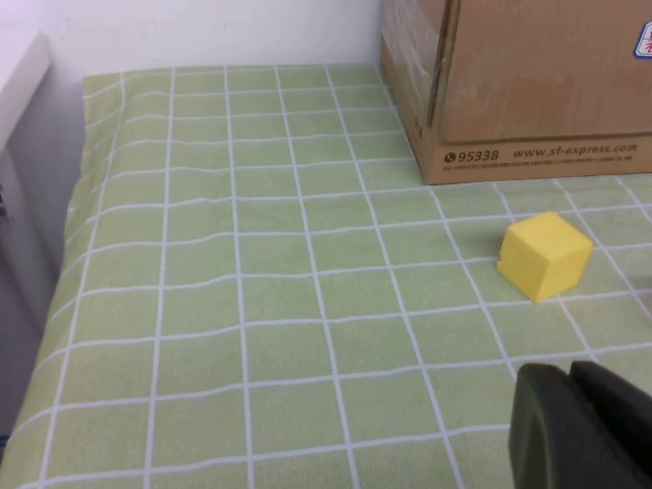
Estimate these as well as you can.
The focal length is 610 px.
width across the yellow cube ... 0.06 m
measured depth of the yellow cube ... 0.36 m
